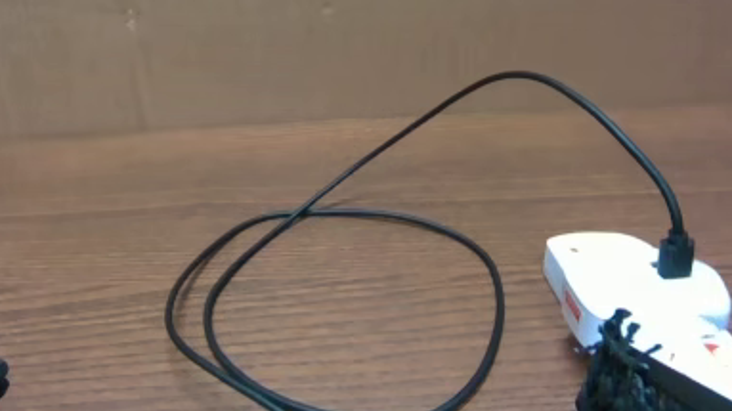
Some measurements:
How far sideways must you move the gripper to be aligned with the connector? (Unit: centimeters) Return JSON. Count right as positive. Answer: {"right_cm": 18}
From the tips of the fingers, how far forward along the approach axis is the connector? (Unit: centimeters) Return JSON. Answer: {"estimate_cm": 17}
